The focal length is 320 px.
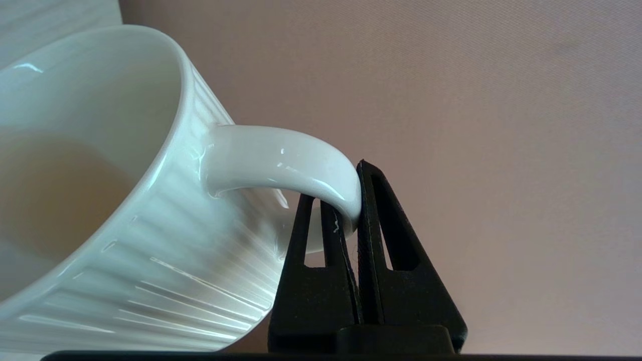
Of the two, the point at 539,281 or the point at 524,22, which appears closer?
the point at 524,22

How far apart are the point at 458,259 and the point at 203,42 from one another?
0.342 meters

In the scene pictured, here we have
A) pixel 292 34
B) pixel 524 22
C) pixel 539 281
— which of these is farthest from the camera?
pixel 539 281

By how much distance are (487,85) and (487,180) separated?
88 millimetres

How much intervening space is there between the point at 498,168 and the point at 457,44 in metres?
0.111

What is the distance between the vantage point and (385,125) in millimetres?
281

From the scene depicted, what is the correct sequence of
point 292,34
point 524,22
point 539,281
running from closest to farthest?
point 524,22 < point 292,34 < point 539,281

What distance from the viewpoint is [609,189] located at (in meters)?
0.247

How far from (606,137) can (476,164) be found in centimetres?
8.7

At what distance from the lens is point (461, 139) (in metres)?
0.265

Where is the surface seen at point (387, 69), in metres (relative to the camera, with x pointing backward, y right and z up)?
(-0.249, 0.051, 0.086)

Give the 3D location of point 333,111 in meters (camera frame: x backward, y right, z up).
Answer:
(-0.291, 0.010, 0.064)

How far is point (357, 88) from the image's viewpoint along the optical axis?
0.268m

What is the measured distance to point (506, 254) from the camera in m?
0.328

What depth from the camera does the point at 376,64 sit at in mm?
250

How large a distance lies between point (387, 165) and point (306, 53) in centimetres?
12.6

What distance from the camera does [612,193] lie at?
0.249 m

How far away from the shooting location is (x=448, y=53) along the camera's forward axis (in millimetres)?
227

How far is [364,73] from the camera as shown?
257 millimetres

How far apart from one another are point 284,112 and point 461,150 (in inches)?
6.43

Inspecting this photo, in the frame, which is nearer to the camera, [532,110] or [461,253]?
[532,110]

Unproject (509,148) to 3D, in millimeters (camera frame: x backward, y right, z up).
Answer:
(-255, 150, 26)

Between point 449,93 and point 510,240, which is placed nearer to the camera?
point 449,93
